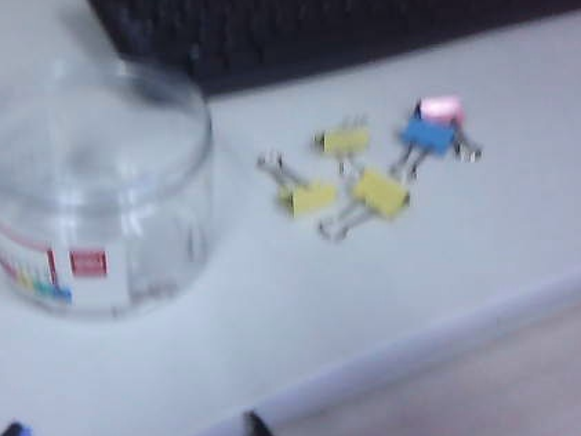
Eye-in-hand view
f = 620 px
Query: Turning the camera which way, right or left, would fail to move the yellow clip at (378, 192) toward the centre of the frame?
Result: left
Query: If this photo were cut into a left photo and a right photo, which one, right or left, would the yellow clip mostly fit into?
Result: right
